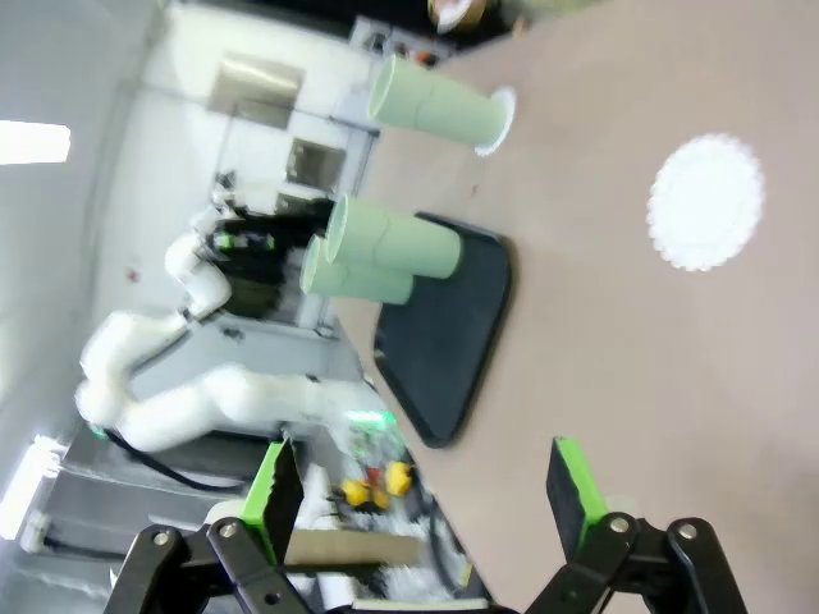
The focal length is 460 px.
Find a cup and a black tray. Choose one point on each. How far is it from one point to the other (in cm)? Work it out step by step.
Cup: at (325, 278), depth ≈ 65.0 cm
Black tray: at (433, 344), depth ≈ 61.3 cm
Gap across the image ≈ 17.7 cm
Depth gap = 65.0 − 61.3 = 3.7 cm
Distance = √(gap across the image² + depth gap²) = √(17.7² + 3.7²) = 18.1 cm
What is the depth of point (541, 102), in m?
0.465
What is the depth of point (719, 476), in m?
0.228
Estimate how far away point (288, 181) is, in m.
4.046
